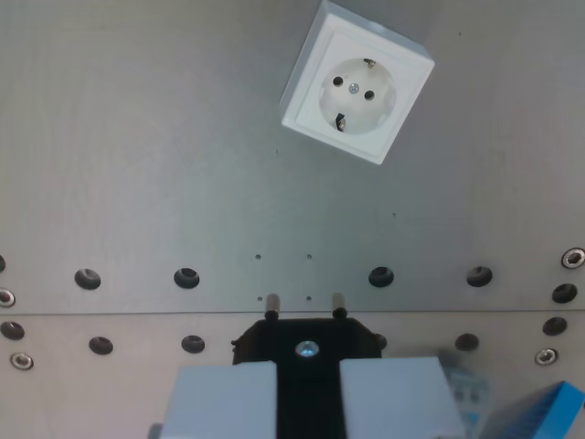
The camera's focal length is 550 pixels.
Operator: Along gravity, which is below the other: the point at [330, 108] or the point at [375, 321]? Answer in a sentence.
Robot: The point at [375, 321] is lower.
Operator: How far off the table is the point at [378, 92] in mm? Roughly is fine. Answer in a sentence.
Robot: Its height is 36 mm.
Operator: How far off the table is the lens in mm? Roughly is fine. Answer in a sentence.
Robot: It's 336 mm up.
